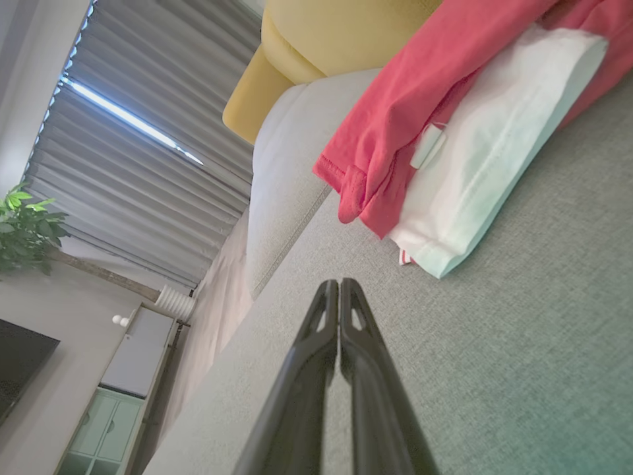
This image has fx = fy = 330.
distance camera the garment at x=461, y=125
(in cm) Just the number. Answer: 17.5
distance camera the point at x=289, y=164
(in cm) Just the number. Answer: 76.0
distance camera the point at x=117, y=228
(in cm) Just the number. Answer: 371.1
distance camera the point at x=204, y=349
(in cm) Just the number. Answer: 218.7
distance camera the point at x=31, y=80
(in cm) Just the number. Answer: 305.0
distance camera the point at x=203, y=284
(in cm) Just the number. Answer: 372.9
